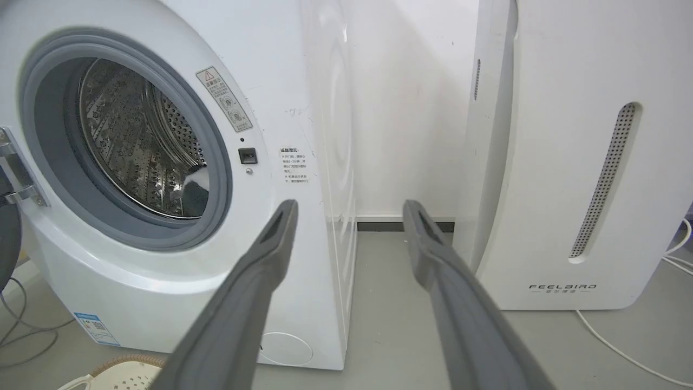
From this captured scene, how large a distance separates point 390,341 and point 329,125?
50.8cm

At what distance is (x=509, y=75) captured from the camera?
0.425 meters

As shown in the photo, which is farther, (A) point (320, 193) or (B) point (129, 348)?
(B) point (129, 348)

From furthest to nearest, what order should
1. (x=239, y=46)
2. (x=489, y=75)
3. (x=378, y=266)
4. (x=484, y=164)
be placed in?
(x=378, y=266), (x=484, y=164), (x=489, y=75), (x=239, y=46)

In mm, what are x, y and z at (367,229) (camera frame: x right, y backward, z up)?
(86, -1009, -138)

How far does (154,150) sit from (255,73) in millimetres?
458

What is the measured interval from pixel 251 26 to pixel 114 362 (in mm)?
582

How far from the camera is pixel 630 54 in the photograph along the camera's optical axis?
0.354m

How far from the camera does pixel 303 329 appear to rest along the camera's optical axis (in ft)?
1.581

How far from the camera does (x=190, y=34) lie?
0.962ft

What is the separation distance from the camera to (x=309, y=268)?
1.349ft

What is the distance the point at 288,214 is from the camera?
3.97 inches

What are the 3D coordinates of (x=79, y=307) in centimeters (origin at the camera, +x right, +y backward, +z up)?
(-57.4, -54.7, -24.9)

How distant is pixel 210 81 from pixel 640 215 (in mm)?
749

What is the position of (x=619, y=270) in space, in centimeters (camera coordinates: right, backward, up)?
(58.4, -53.9, -16.5)

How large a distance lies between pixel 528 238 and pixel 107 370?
81.0 centimetres

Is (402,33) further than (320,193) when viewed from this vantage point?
Yes

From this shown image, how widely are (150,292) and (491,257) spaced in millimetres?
679

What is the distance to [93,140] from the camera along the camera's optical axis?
1.607 ft

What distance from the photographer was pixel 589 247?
51.7 centimetres

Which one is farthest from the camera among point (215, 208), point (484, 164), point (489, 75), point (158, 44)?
point (484, 164)

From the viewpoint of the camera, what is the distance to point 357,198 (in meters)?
0.948

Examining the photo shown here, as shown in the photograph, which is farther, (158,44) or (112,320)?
(112,320)
